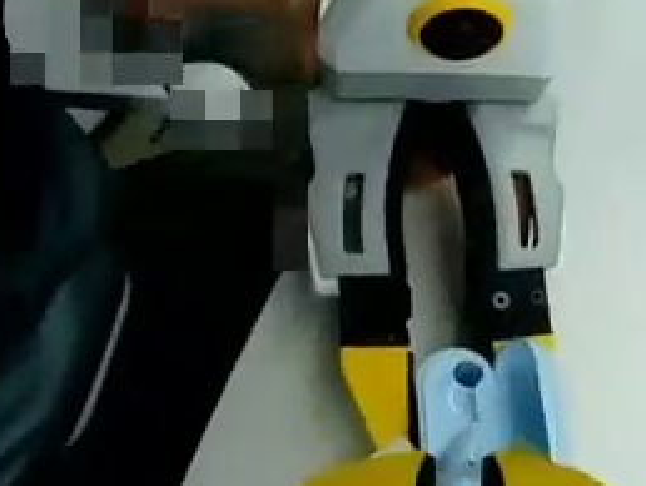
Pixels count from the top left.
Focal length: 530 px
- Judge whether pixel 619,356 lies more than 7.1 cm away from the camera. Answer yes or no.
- yes
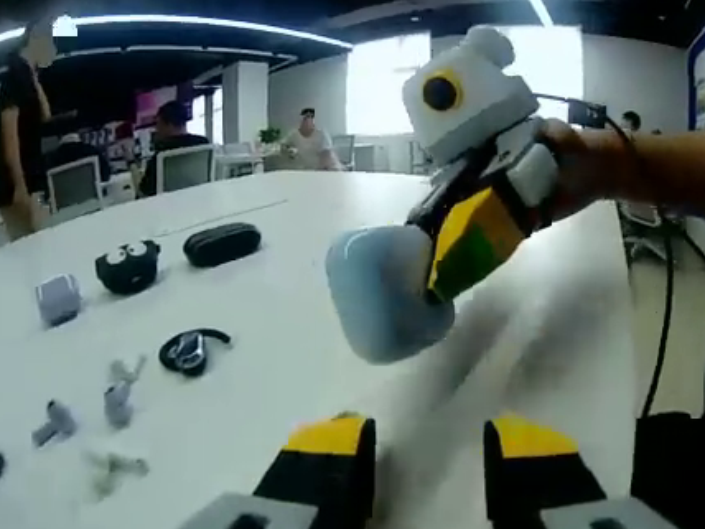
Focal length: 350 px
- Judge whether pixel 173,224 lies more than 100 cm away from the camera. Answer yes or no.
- no
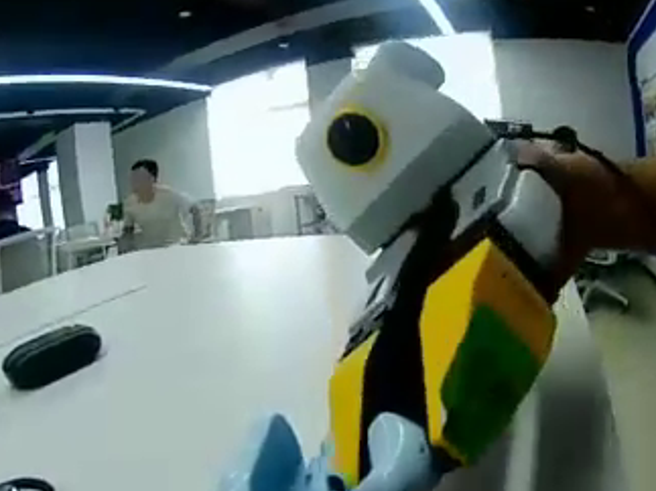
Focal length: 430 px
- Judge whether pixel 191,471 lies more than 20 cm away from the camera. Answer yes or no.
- no
